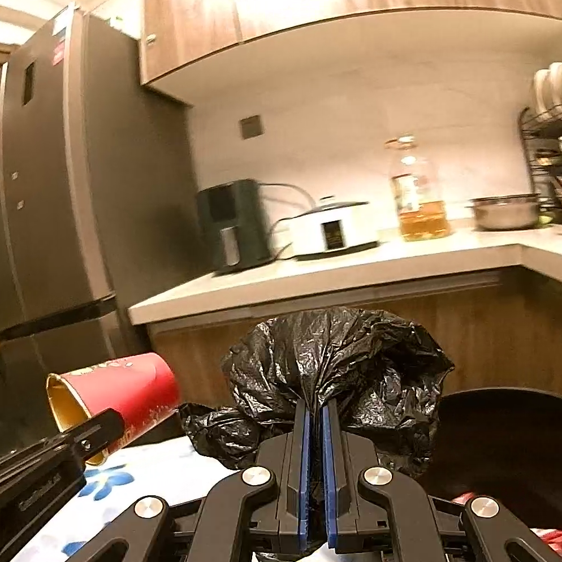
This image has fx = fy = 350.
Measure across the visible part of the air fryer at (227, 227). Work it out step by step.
Real span ≈ 22.4 cm
Endpoints: (202, 233), (267, 220)
Span in the image = √((267 − 202)² + (233 − 220)²) = 66 px
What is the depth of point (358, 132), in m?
1.138
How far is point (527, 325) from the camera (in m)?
0.689
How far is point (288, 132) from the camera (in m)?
1.174
